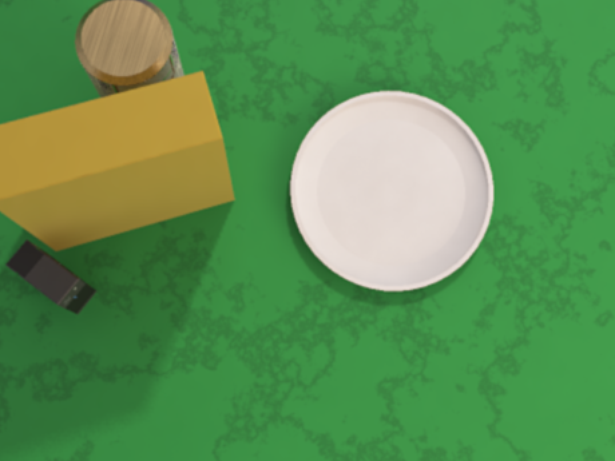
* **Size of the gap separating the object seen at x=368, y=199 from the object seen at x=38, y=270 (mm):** 135
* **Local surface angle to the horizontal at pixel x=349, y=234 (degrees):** 0
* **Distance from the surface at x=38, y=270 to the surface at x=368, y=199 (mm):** 216
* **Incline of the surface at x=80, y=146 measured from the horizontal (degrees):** 0
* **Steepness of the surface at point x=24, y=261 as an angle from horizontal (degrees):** 0
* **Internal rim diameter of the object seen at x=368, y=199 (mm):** 130
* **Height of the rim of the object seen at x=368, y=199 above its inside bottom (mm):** 8
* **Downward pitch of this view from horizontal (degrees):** 80
